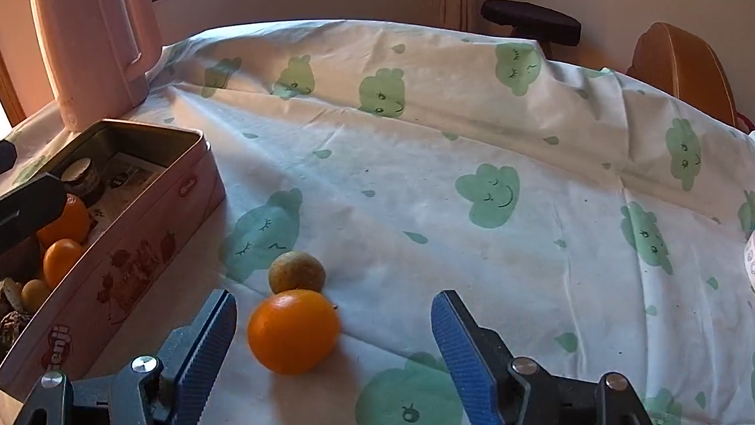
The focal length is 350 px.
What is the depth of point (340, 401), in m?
0.128
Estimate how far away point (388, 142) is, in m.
0.260
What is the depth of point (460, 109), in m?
0.261
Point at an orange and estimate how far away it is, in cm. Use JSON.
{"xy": [295, 327], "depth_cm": 12.8}
